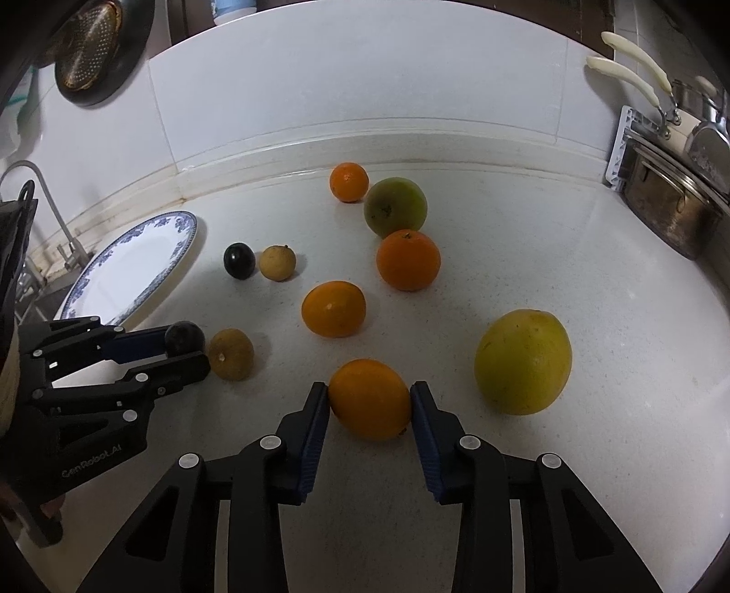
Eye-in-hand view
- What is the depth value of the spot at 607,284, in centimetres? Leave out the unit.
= 17.7
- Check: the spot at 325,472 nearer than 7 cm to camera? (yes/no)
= no
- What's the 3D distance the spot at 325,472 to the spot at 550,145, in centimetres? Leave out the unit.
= 48.8
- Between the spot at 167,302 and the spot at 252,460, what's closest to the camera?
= spot at 252,460
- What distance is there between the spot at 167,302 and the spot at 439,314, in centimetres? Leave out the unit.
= 21.5
